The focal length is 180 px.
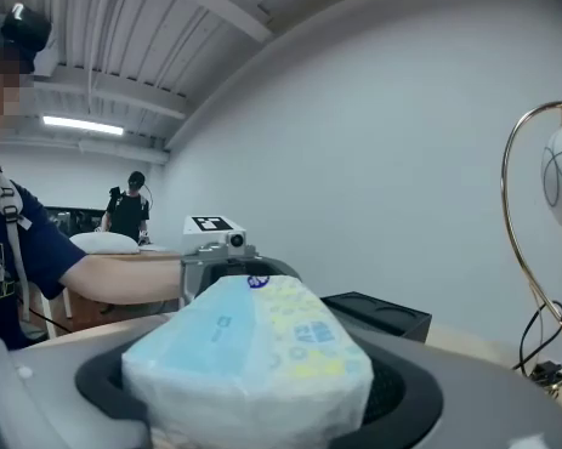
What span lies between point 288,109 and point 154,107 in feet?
6.65

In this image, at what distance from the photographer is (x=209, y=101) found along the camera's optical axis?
187.8 centimetres

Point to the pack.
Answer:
(248, 370)

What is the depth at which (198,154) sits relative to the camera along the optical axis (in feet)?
6.81

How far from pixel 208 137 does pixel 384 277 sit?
214.8cm

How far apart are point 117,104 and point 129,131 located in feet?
2.82

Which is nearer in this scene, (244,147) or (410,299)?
(410,299)

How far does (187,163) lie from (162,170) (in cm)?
146.0

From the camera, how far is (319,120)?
106.4 cm

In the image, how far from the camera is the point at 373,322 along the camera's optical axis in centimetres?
31.1

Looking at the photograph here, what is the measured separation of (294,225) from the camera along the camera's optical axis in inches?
45.85

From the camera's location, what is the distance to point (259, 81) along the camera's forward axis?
1.42 meters

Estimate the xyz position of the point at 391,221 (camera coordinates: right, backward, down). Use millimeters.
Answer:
(518, -822, -20)

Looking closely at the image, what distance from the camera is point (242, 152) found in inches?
60.01

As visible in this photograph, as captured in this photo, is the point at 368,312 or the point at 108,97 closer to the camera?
the point at 368,312

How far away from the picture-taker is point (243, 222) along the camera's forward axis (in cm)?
147.9

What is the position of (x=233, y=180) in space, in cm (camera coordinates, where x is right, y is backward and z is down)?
(-41.4, -158.6, -40.2)

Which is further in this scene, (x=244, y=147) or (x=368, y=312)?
(x=244, y=147)
